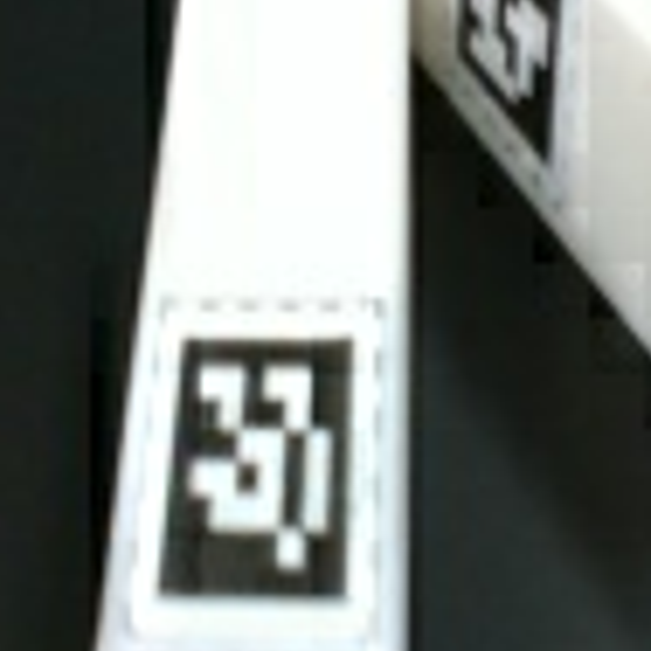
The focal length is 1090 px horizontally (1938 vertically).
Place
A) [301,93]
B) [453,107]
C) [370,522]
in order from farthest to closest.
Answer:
[453,107] > [301,93] > [370,522]

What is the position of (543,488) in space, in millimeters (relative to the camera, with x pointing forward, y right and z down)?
(146, 30, 12)

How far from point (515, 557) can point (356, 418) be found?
3.9 centimetres

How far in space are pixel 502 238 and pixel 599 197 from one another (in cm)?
1.7

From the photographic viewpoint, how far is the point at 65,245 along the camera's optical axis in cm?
17.2

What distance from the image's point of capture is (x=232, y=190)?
128 millimetres

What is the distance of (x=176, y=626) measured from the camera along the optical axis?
104 millimetres

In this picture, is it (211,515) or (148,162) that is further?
(148,162)

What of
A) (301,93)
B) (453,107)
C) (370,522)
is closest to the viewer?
(370,522)

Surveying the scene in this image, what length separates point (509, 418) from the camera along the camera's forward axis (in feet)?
0.496

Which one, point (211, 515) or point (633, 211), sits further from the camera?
point (633, 211)

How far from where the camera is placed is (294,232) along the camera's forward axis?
12.4 centimetres

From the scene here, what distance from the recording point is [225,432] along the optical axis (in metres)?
0.113

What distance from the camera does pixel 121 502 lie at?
11.1cm

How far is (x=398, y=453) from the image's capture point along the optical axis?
111 mm

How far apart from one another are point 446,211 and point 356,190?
4.4cm

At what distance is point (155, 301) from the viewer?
0.399ft

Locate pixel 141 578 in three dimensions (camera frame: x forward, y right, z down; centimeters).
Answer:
(10.7, -1.8, 1.4)

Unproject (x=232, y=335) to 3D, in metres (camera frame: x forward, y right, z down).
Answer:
(0.119, -0.010, 0.001)

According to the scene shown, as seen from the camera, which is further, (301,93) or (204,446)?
(301,93)

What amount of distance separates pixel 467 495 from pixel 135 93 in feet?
0.235

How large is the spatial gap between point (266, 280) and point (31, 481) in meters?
0.050
